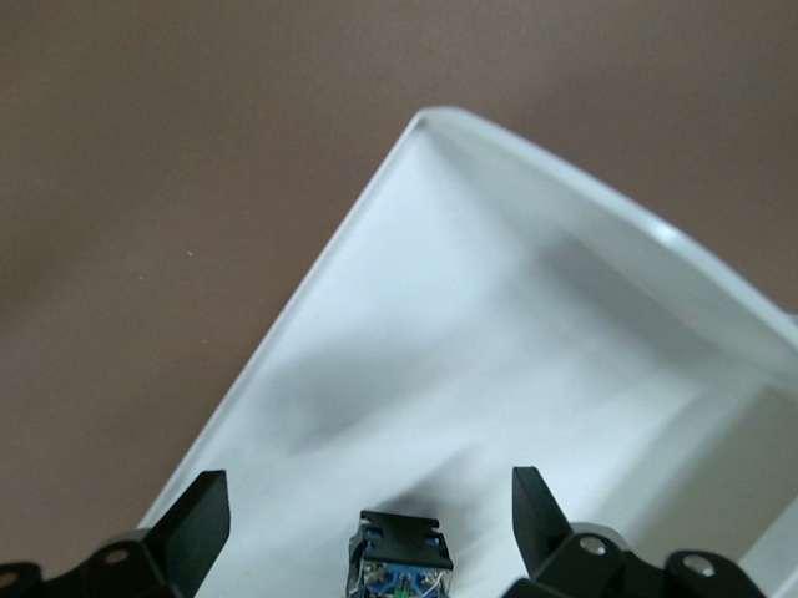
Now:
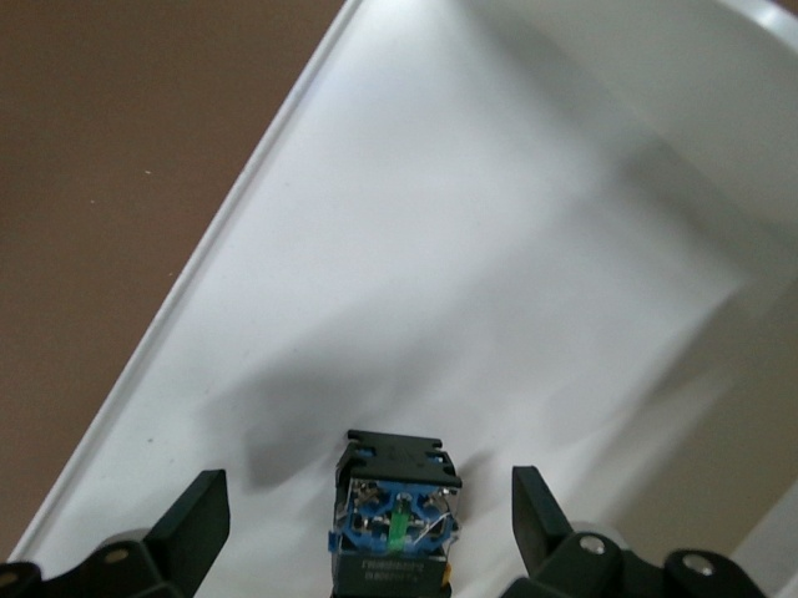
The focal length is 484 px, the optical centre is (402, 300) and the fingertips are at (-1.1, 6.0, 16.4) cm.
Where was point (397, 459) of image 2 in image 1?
[400, 541]
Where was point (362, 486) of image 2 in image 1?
[371, 567]
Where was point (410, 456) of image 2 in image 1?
[411, 539]
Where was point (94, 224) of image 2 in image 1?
[140, 298]
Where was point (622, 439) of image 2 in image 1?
[613, 504]
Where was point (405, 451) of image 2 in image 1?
[407, 534]
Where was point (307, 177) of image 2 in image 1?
[333, 309]
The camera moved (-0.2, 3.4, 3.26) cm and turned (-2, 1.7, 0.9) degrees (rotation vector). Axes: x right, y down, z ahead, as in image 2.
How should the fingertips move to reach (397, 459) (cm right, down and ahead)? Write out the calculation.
Same point in image 1: (400, 541)
Lens distortion: small
With the camera's turn undone = (400, 541) rotated by (2, -1.7, -0.9) degrees = (389, 520)
Shift in y = 520 - 459 = 61 px
Pixels from centre = 520 - 300 = 220 px
Depth = (focal length * move down - pixels from centre * move ahead) / shift = (484 * 3.4 - 220 * 3.26) / 61 = (1645.6 - 717.2) / 61 = 928.4 / 61 = 15.2 cm
Right of the camera = (x - centre x) * depth / focal length = (397 - 402) * 15.2 / 484 = -0.2 cm
Down from the camera = (y - centre y) * depth / focal length = (459 - 300) * 15.2 / 484 = 5.0 cm
From the fingertips = (right, down, depth) - fingertips = (-0.2, 5.0, 15.2) - (-1.1, 6.0, 16.4) = (0.9, -1.0, -1.2) cm
Between the fingers? maybe
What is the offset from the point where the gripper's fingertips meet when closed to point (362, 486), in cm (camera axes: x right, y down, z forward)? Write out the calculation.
Same point in image 1: (371, 567)
Lens distortion: small
With the camera's turn undone = (371, 567) rotated by (2, -1.7, -0.9) degrees = (361, 546)
Shift in y = 546 - 486 = 60 px
Pixels from centre = 546 - 300 = 246 px
Depth = (focal length * move down - pixels from centre * move ahead) / shift = (484 * 3.4 - 246 * 3.26) / 60 = (1645.6 - 801.96) / 60 = 843.64 / 60 = 14.1 cm
Right of the camera = (x - centre x) * depth / focal length = (362 - 402) * 14.1 / 484 = -1.2 cm
Down from the camera = (y - centre y) * depth / focal length = (486 - 300) * 14.1 / 484 = 5.4 cm
From the fingertips = (right, down, depth) - fingertips = (-1.2, 5.4, 14.1) - (-1.1, 6.0, 16.4) = (-0.1, -0.6, -2.3) cm
Between the fingers? yes
